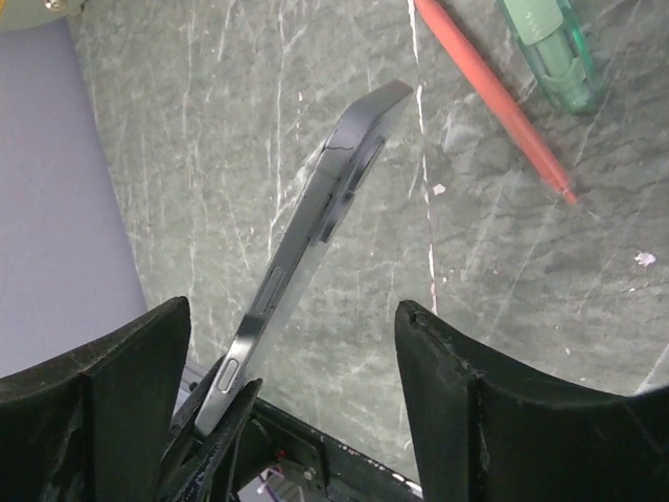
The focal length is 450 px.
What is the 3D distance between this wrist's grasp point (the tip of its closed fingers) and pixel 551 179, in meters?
0.156

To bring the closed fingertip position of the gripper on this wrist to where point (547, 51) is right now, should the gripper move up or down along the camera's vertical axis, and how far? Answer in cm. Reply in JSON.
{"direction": "up", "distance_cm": 10.9}

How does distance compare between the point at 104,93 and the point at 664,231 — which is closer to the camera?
the point at 664,231

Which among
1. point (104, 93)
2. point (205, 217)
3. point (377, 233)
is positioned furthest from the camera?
point (104, 93)

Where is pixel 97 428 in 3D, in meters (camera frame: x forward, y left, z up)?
(0.079, 0.043, -0.032)

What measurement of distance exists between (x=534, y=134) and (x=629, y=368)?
13.2 centimetres

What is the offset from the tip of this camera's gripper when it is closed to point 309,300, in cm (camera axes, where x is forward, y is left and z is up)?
(25.8, 0.9, -2.6)

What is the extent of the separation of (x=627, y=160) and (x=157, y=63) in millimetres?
421

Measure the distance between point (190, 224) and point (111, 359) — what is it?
44.0cm

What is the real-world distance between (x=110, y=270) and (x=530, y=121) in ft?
2.011

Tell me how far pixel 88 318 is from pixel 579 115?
65.8 cm

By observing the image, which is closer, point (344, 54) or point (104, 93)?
point (344, 54)

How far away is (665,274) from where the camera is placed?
21.9 cm

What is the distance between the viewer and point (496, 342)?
29.3 centimetres

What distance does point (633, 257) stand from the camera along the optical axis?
0.742ft

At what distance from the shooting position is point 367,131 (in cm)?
11.3

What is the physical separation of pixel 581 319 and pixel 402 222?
0.120 meters

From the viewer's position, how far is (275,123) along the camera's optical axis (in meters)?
0.363

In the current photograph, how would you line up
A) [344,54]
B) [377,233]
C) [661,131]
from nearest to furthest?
[661,131], [344,54], [377,233]

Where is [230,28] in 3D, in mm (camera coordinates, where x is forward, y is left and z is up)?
(363, 85, 181)

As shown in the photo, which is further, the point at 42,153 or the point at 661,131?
the point at 42,153

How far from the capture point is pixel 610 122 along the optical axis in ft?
0.703

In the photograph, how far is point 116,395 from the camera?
0.287ft

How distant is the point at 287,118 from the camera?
0.352 meters

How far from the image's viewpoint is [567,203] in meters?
0.238

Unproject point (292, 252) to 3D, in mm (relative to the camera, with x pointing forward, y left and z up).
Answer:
(123, 12, 0)

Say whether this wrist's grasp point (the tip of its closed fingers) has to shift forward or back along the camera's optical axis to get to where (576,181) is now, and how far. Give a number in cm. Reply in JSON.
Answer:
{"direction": "forward", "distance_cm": 8.3}
